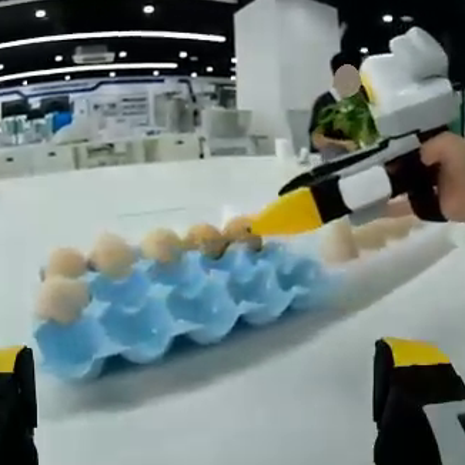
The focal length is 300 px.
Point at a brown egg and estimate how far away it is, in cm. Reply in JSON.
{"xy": [204, 238], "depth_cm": 29.3}
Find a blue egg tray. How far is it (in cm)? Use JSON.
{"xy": [194, 298], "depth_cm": 22.6}
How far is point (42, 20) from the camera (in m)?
3.720
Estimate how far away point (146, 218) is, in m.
0.513
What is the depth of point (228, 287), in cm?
23.0
